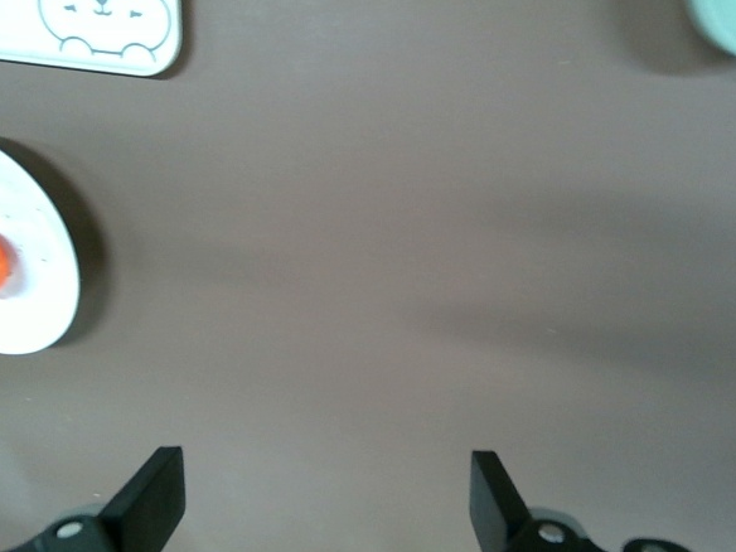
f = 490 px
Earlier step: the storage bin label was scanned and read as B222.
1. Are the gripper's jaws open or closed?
The jaws are open, with a wide gap between them.
2. Estimate the distance from the camera to point column 40, row 28. Measure in cm.
about 40.4 cm
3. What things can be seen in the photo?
A white round dish with something orange on it, a white item with an animal drawing, a pale green object, and two black gripper fingers.
4. Check whether the distance from the camera to the plate seen at column 39, row 300 exceeds 30 cm. Write 1 for yes and 0 for no.
1
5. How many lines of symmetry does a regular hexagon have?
A regular hexagon has six lines of symmetry.
6. Which of point column 587, row 261 and point column 144, row 281 is at the greater distance from the camera?
point column 144, row 281
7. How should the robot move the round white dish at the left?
Grip it gently by the rim and keep it level so that what's on it doesn't slide off.
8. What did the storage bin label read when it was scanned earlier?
B222
